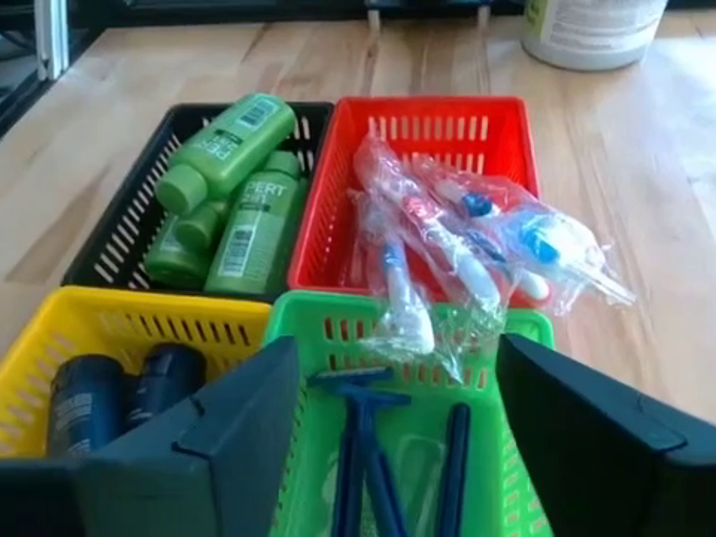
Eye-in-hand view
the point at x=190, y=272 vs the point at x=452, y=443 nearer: The point at x=452, y=443.
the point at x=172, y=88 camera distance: 43 centimetres.
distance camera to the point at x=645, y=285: 26 centimetres.
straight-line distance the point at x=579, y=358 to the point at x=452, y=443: 8 centimetres.
